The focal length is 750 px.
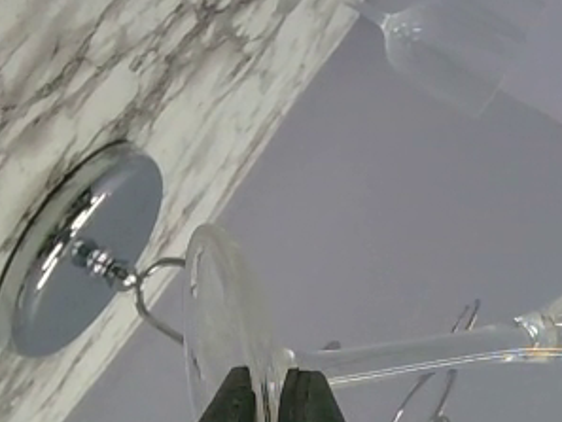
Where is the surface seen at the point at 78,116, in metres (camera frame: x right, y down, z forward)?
(-0.102, -0.047, 0.388)

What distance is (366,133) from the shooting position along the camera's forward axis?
891 mm

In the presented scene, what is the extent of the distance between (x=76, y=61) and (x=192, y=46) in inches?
5.25

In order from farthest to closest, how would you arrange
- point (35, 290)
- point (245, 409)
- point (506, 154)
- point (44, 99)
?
point (506, 154) → point (35, 290) → point (44, 99) → point (245, 409)

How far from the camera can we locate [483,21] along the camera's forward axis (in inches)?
23.56

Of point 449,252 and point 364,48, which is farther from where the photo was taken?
point 364,48

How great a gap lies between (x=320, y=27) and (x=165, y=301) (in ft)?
1.043

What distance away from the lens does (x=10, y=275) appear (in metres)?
0.400

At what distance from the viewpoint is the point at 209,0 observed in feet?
1.523

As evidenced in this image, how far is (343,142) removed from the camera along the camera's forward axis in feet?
2.894

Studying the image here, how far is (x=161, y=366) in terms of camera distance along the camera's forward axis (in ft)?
2.426

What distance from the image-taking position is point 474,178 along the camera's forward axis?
88.2cm

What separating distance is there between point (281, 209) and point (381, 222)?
114mm

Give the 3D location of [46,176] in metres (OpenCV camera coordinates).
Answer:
(-0.120, -0.017, 0.389)

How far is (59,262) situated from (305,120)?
52.0 cm

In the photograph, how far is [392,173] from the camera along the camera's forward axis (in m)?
0.871

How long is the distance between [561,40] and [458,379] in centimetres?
39.4

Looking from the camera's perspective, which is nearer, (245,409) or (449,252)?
(245,409)

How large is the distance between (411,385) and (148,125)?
0.424m

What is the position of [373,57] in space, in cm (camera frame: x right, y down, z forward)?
(11.6, -18.8, 94.4)

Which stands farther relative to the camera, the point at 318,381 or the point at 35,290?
the point at 35,290

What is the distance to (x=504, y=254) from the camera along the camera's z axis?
84.0 cm

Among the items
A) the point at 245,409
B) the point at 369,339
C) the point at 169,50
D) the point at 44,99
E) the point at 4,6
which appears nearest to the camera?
the point at 245,409
